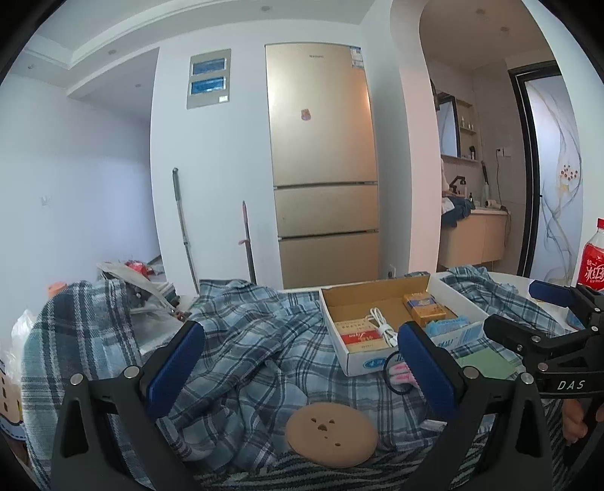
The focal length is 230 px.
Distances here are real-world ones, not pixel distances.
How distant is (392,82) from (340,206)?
3.113 ft

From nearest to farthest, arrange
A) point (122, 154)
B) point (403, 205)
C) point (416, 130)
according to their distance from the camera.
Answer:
point (416, 130)
point (403, 205)
point (122, 154)

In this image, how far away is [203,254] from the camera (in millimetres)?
1601

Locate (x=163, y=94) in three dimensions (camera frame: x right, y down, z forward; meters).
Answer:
(-1.050, -1.214, 1.212)

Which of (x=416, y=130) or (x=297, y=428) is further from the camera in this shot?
(x=416, y=130)

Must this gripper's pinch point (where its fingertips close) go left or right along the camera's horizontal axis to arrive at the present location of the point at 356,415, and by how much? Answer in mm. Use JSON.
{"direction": "right", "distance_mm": 52}

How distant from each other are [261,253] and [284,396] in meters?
1.47

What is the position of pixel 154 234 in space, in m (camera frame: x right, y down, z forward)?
(-2.321, -0.324, 3.111)

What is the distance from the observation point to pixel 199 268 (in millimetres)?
1625

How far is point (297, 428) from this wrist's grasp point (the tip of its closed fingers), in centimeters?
11.1

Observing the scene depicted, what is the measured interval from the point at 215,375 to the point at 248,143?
1515 mm

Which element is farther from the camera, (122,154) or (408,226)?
(122,154)

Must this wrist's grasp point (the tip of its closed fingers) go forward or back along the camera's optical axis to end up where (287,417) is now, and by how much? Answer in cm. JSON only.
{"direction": "forward", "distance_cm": 5.7}

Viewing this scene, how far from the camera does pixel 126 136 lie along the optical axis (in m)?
2.22

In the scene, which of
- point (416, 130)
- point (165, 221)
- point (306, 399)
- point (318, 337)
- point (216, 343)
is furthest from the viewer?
point (165, 221)

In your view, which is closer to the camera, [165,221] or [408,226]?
[408,226]

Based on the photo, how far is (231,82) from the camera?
127.0 cm

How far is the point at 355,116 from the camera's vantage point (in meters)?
0.98

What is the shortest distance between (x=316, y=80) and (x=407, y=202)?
0.86 metres

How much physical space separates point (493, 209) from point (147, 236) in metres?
4.17

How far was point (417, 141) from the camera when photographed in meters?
1.11

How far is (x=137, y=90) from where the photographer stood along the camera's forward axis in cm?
167.2

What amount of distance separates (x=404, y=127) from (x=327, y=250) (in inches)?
34.54

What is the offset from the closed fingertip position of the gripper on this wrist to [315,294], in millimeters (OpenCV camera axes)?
(27, 44, 331)

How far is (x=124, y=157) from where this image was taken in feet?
7.43

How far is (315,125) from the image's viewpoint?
982mm

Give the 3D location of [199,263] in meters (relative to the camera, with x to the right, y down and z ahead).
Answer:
(-0.763, 0.066, 1.615)
